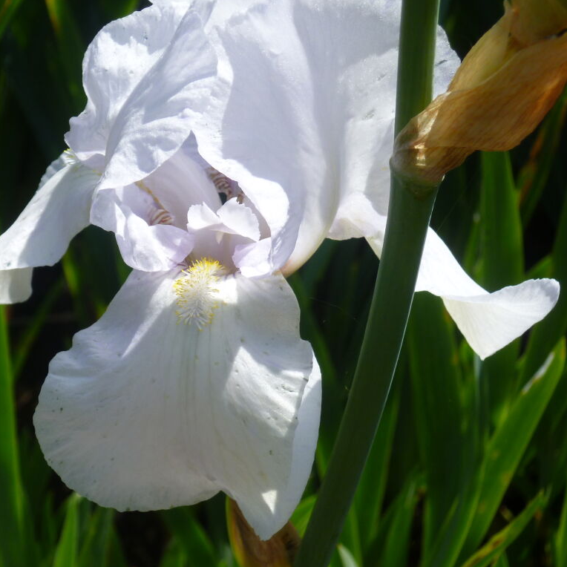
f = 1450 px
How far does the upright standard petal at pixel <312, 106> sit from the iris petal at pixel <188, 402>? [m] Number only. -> 0.063
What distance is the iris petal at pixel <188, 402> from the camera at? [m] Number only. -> 0.275
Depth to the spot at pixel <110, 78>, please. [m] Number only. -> 0.289
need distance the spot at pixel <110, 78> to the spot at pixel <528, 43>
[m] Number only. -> 0.084
